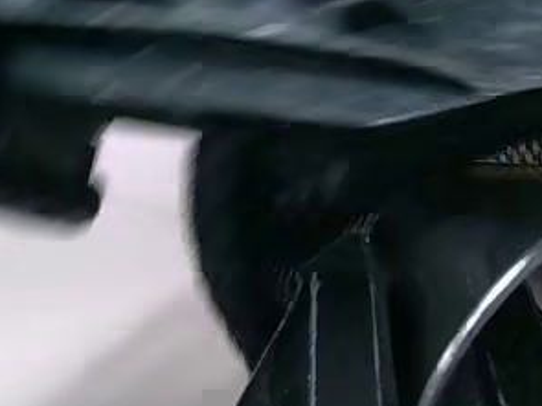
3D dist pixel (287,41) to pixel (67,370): 0.227 metres
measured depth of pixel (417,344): 0.066 metres
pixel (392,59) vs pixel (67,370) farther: pixel (67,370)
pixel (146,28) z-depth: 0.070 metres
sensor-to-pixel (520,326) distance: 0.066 metres
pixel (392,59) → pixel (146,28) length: 0.024 metres
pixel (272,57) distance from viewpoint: 0.068 metres
